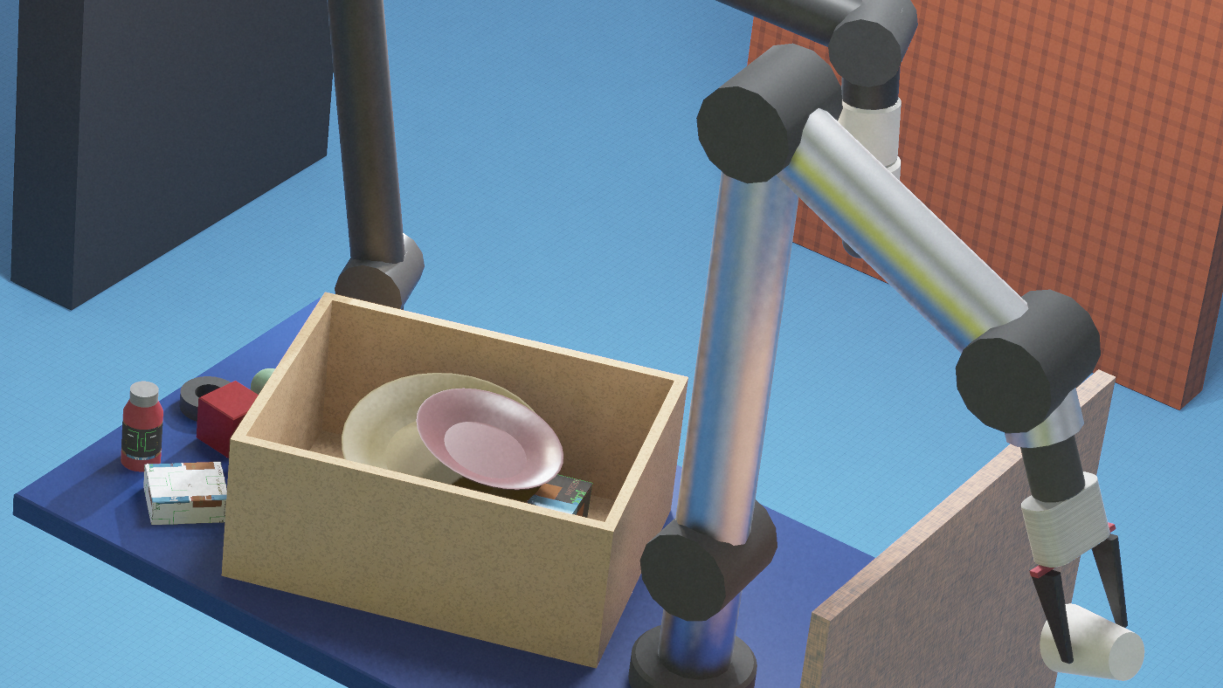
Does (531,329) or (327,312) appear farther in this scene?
(531,329)

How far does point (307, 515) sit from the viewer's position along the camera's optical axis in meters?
4.355

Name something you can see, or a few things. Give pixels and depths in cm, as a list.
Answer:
- cube (223,415): 457.8 cm
- plate (489,438): 445.4 cm

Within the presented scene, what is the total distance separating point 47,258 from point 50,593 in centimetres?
69.0

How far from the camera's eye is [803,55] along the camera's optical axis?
399.0cm

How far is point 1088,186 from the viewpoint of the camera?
6029 millimetres

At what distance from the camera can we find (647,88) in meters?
6.725

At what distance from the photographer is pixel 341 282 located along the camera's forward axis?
4649 millimetres

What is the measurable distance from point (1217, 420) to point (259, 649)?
1.484 meters

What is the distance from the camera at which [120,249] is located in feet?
19.916

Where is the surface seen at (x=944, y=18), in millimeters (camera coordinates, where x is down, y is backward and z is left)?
(-456, -6053, -467)

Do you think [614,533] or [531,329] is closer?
[614,533]

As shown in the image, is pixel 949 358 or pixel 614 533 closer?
pixel 614 533

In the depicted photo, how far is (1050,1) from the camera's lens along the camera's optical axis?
5.939m

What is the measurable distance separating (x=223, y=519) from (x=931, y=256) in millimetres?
937

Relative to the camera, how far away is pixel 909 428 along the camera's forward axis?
5.996 metres

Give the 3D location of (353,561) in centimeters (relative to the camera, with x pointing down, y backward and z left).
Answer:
(22.0, -436.9, 26.1)

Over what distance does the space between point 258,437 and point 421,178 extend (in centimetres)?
206.6
